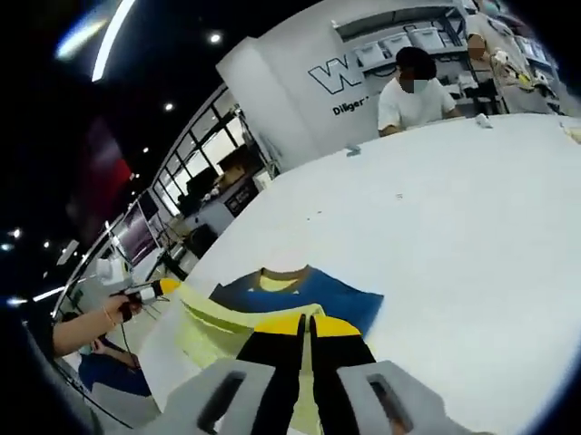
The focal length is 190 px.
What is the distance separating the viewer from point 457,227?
26.2cm

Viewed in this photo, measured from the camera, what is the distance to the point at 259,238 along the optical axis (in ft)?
2.008

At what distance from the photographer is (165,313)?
0.473m

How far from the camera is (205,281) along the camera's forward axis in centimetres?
53.3

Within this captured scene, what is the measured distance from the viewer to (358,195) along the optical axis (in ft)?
1.803

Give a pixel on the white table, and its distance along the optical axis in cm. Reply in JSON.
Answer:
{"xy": [455, 208], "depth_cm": 30.0}

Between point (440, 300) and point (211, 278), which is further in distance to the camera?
point (211, 278)

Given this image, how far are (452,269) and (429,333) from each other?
0.350 ft

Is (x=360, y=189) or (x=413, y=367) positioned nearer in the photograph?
(x=413, y=367)

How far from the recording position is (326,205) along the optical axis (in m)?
0.590

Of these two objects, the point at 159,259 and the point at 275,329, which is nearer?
the point at 275,329

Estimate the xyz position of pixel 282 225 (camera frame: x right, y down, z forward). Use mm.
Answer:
(-55, -3, 615)

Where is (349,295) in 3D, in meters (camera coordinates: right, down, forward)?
(0.074, 0.103, 0.262)

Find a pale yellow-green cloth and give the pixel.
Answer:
(204, 331)

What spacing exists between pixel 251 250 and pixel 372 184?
43.1 cm

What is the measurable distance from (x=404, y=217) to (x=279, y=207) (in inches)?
20.26

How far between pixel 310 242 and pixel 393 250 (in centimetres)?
20.1

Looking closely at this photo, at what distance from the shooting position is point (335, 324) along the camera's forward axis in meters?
0.091

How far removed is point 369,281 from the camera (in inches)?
11.08
